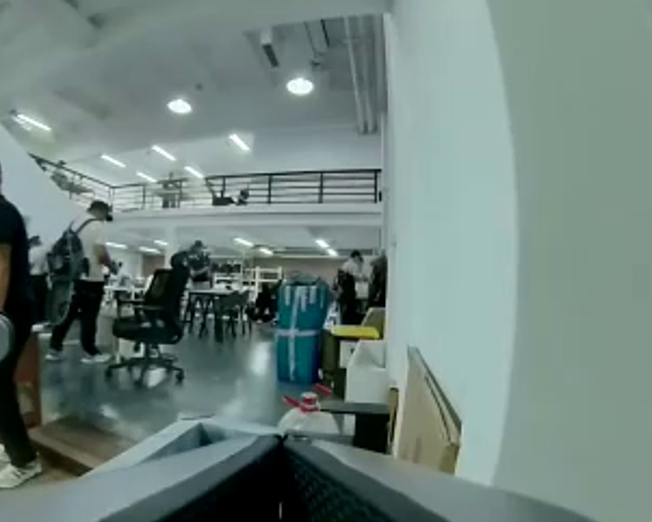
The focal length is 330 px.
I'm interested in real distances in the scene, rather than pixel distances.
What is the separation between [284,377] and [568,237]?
295.7 cm

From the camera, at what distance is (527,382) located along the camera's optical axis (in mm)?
198

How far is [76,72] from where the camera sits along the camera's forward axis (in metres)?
1.913

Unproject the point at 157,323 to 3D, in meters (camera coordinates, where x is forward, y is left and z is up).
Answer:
(2.459, 1.404, -0.530)

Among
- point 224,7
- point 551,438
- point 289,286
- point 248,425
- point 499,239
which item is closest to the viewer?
point 551,438

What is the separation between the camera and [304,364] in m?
2.868

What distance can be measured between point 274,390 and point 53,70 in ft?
10.430

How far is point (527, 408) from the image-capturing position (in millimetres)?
196

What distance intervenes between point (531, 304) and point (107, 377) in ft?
10.377

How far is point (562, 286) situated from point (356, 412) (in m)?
0.339

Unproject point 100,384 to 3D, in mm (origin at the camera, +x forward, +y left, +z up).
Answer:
(2234, 1869, -1048)

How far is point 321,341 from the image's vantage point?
301.5 centimetres

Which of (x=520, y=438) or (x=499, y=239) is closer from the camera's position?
(x=520, y=438)

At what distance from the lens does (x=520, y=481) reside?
191 millimetres

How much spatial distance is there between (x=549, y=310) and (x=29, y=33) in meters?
3.128

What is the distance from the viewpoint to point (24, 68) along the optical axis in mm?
1791

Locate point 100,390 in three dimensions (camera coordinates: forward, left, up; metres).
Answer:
(2.109, 1.771, -1.047)

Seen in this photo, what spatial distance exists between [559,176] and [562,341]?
113 millimetres

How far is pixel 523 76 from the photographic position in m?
0.216

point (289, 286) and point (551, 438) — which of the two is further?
point (289, 286)

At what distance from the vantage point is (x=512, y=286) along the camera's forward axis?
21.3 centimetres

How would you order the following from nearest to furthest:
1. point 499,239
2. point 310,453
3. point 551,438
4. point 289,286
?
point 310,453
point 551,438
point 499,239
point 289,286

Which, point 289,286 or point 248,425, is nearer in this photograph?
point 248,425
